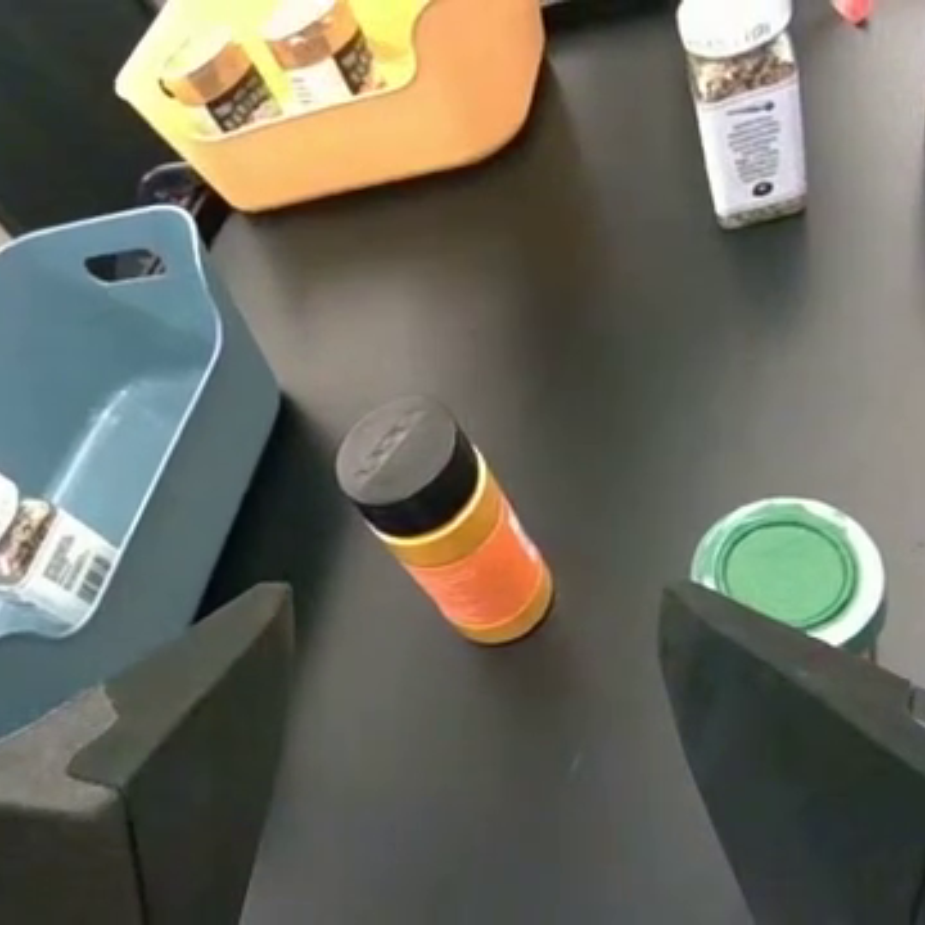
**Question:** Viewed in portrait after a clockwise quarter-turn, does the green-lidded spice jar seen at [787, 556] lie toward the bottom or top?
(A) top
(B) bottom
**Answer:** (B)

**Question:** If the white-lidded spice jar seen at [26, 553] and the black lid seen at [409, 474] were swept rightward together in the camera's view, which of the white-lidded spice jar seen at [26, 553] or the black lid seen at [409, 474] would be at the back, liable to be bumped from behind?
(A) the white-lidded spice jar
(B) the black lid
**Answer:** (A)

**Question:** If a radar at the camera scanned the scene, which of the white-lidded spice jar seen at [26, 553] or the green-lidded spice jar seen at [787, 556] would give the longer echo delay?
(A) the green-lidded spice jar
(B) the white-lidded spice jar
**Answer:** (B)

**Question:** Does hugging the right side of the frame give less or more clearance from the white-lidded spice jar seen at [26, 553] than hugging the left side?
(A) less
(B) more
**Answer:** (B)

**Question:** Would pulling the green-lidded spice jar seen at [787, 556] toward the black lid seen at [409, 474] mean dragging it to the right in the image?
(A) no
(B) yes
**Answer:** (A)

